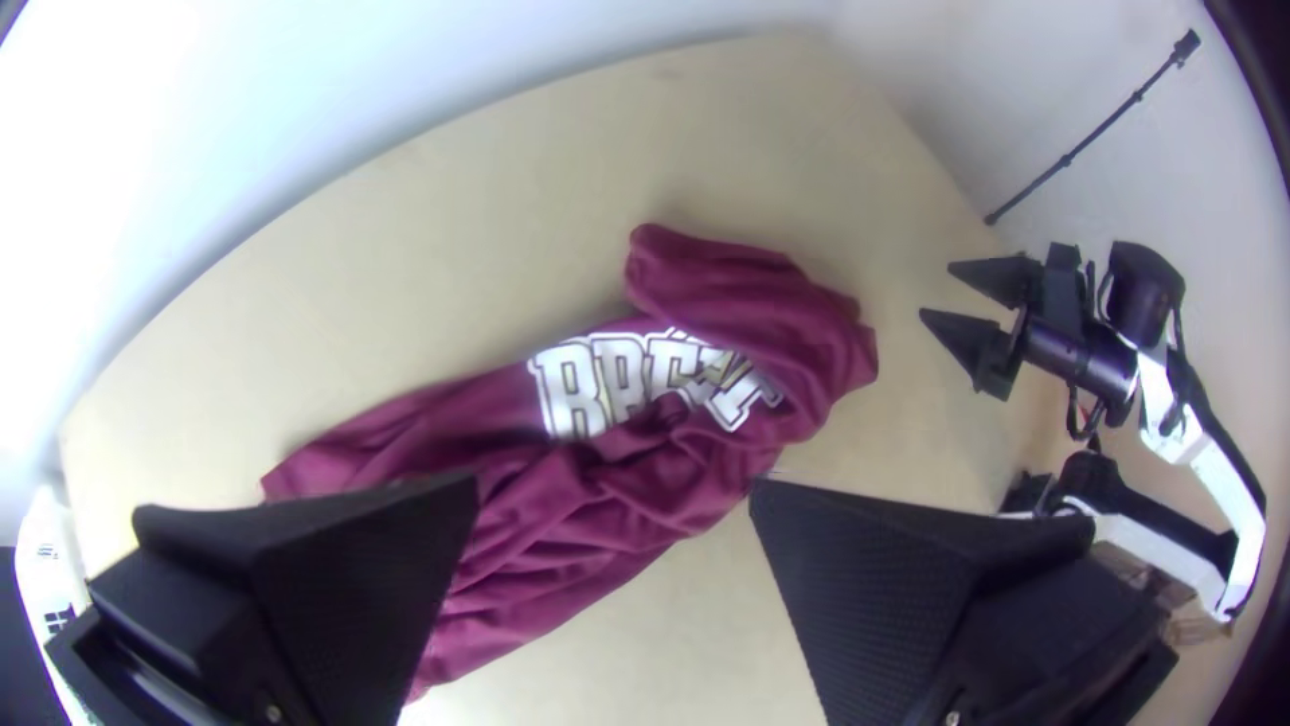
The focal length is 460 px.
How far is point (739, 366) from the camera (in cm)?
31.4
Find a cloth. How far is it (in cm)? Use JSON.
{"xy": [616, 437], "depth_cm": 29.4}
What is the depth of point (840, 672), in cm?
6.6
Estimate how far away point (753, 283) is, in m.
0.322
